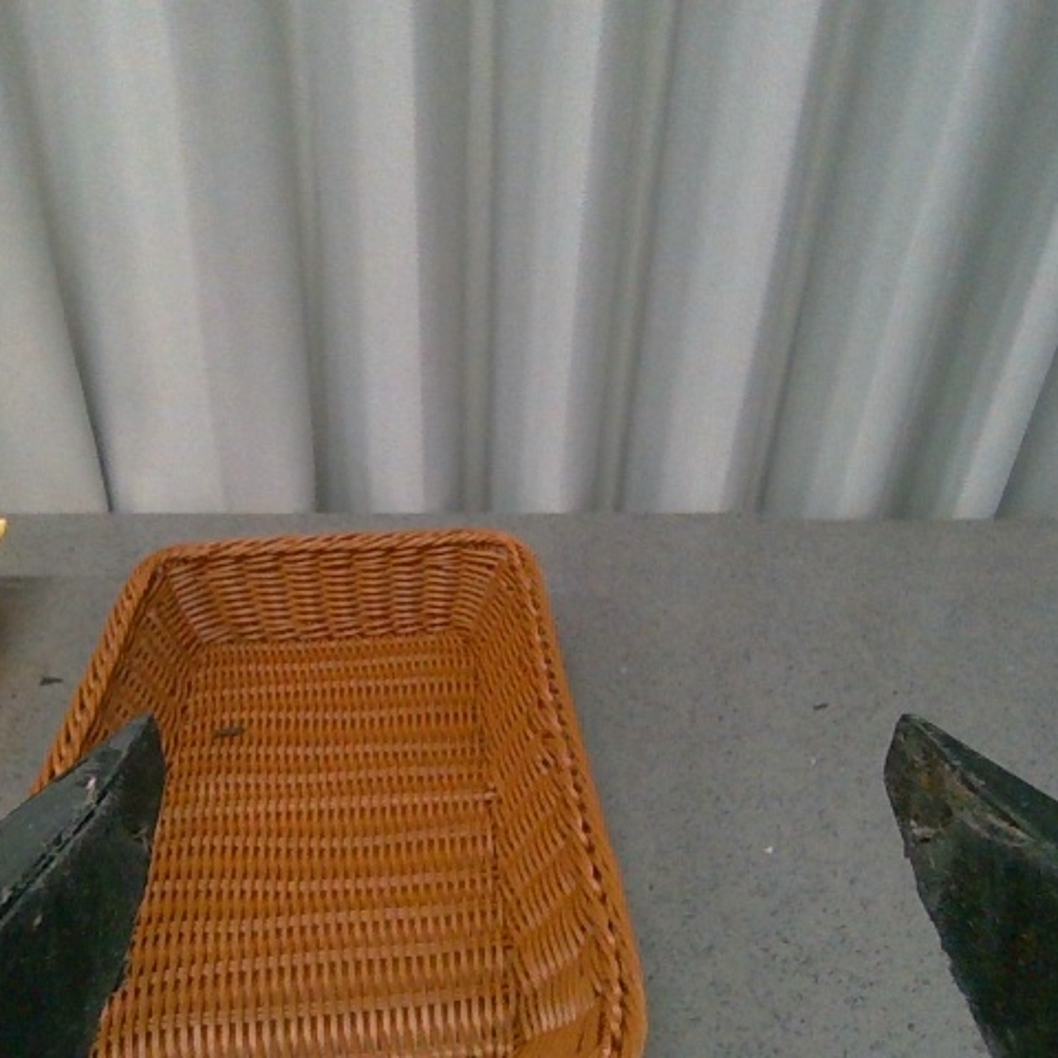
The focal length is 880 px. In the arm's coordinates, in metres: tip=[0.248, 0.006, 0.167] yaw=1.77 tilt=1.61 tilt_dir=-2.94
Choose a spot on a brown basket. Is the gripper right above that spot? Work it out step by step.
Brown basket: pixel (386, 880)
Spot straight below the gripper: below the picture
Gap right in the picture ≈ -0.037 m
Gap up in the picture ≈ 0.203 m
Picture right, in the arm's axes = (cos(yaw), sin(yaw)) = (cos(1.77), sin(1.77)) = (-0.198, 0.980)
Picture up, in the arm's axes = (-sin(yaw), cos(yaw)) = (-0.980, -0.198)
Move = gap right × picture right + gap up × picture up = -0.037 × (-0.198, 0.980) + 0.203 × (-0.980, -0.198) = (-0.192, -0.076) m
Target = tip + move = (0.248, 0.006) + (-0.192, -0.076) = (0.056, -0.070) m
Distance to move = √((-0.192)² + (-0.076)²) = 0.206 m
Lined up (within 0.02 m)? 0.206 ≥ 0.02, so no
